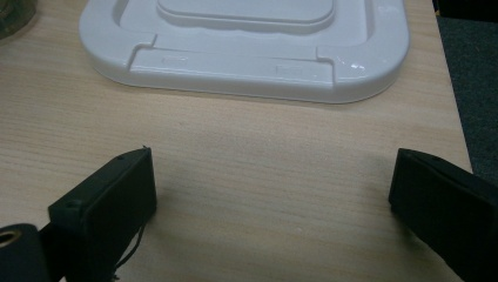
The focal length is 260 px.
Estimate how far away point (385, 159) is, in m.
0.108
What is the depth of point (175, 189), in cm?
10.2
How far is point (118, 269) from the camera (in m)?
0.089
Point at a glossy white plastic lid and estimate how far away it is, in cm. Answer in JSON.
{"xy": [310, 49], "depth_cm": 12.2}
